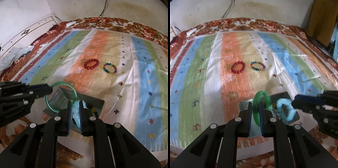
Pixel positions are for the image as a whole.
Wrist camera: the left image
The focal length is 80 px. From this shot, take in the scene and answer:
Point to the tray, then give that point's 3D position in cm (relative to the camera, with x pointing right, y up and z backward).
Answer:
(93, 100), at (2.5, -4.2, -20.0)

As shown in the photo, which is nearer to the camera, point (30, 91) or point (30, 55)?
point (30, 91)

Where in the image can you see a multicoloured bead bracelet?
(110,68)

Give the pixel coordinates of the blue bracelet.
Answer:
(76, 113)

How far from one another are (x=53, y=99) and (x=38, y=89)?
0.316 ft

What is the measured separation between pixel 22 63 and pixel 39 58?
0.590ft

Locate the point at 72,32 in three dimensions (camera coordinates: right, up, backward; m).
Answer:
(-0.110, 0.534, -0.695)

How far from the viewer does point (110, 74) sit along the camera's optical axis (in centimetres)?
31.9

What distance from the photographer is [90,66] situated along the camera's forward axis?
364 mm

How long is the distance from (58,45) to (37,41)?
412mm

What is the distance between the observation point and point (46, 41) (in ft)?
2.215

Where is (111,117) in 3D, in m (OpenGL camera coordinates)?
(0.083, -0.098, -0.214)

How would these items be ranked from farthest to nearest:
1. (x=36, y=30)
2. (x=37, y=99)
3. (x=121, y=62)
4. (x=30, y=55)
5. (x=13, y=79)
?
(x=36, y=30), (x=30, y=55), (x=13, y=79), (x=121, y=62), (x=37, y=99)

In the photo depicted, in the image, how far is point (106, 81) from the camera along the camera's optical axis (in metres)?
0.301

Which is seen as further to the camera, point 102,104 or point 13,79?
point 13,79

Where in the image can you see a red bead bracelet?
(91, 64)

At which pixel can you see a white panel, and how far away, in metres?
[35,29], 0.760 metres

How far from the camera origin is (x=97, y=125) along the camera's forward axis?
0.067 m

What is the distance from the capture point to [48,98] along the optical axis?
0.281 metres

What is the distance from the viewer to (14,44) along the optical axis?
1.933 ft

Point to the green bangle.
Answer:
(61, 95)

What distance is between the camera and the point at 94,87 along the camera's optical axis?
293 mm

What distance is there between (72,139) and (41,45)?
811 millimetres
